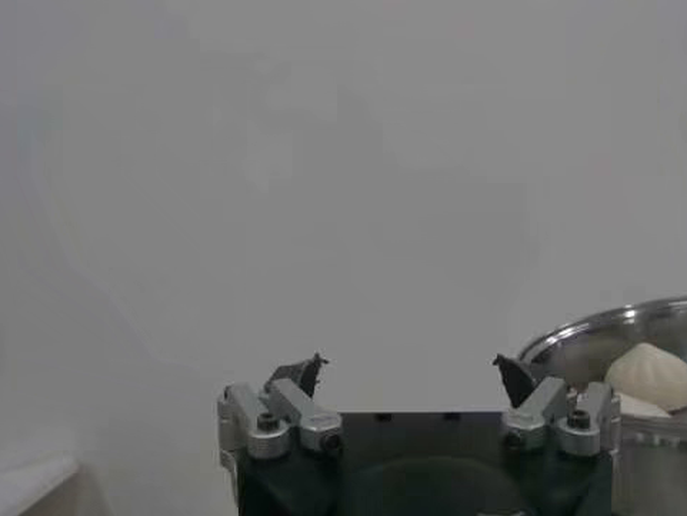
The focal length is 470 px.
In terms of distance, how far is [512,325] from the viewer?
0.655 m

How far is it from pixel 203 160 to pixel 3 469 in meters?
0.537

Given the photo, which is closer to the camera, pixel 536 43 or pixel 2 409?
pixel 536 43

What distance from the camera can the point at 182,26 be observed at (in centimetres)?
63.8

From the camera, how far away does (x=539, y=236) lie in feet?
2.090

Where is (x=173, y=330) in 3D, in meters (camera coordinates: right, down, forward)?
(-0.239, 0.103, 0.687)

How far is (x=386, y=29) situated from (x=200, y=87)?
0.854 ft

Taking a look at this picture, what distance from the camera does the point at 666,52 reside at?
593mm

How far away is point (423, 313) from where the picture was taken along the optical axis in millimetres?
662

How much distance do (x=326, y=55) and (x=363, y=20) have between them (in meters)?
0.066

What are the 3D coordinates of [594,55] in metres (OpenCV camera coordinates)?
(0.338, -0.273, 0.601)

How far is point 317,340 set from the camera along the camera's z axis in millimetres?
677

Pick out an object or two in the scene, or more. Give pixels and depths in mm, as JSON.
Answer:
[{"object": "buns", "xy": [653, 376], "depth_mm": 374}]

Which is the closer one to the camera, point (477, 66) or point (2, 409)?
point (477, 66)

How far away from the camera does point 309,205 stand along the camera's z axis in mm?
655

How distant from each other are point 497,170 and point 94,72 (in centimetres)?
55.8

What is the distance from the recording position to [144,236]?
67.5 centimetres
